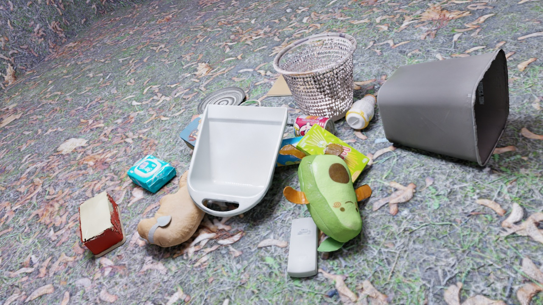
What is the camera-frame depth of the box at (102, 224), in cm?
99.6
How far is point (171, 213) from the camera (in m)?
0.899
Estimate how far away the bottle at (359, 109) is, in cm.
103.5
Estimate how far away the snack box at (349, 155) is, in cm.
90.6
